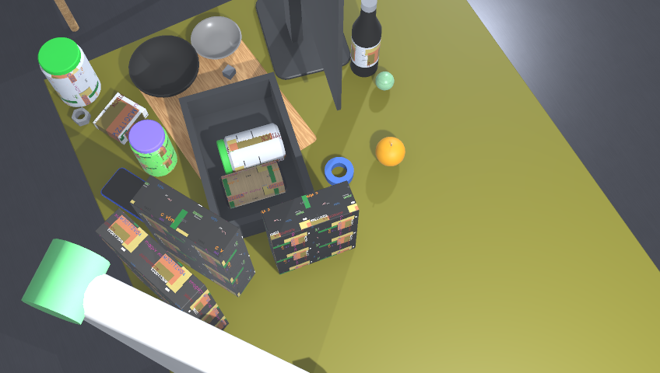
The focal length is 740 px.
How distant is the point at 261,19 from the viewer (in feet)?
5.383

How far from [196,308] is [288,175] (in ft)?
1.372

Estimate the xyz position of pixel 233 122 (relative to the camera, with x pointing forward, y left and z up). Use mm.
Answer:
(1552, 201, 135)

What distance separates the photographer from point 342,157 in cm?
150.4

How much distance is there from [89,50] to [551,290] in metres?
1.739

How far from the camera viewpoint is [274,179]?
4.709 ft

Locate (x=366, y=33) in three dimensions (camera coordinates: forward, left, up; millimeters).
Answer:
(1453, -71, 301)

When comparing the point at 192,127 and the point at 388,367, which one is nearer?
the point at 388,367

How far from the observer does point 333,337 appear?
1.386 metres

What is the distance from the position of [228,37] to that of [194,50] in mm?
93

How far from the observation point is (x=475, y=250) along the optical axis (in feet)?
4.756

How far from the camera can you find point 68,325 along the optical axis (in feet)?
6.955

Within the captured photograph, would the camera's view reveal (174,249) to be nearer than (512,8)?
Yes

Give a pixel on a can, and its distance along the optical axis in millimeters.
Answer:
(253,184), 1430 millimeters

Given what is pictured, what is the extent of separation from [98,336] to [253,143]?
3.210 ft

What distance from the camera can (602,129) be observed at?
2353 mm

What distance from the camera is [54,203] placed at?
226.1 cm

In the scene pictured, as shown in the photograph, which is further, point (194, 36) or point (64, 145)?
point (64, 145)
